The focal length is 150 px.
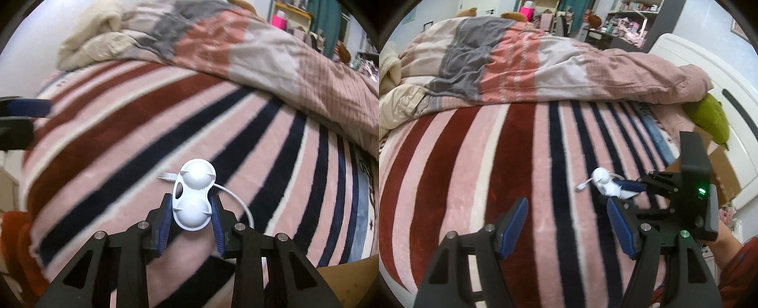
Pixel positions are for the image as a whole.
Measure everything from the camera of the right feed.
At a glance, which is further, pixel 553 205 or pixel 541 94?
pixel 541 94

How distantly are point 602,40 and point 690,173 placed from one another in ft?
5.697

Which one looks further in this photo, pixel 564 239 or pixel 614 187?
pixel 614 187

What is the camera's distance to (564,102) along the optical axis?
41.7 centimetres

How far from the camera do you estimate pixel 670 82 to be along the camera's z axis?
0.374 m

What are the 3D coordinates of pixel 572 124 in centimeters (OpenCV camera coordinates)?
(1.1, -8.9, 35.7)

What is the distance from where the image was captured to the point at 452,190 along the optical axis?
0.582ft

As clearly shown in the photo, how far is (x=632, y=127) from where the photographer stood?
1.430 feet

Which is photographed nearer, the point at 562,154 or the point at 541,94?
the point at 562,154

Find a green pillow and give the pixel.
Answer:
(713, 121)

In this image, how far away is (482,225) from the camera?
166 millimetres

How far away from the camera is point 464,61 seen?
264mm

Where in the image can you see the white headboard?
(711,78)

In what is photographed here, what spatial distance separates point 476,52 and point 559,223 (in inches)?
18.96

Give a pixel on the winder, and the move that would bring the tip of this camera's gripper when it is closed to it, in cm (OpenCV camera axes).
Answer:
[604, 184], offset (6.4, 0.6, 11.5)

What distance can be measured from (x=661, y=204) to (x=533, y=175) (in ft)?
0.946

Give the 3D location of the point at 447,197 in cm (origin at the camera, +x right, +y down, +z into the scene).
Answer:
(-19.1, 5.9, 16.8)

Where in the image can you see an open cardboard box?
[722, 170]

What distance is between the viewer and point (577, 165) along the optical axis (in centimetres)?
28.1

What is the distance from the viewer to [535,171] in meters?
0.248

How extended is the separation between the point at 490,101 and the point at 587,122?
26.9 centimetres
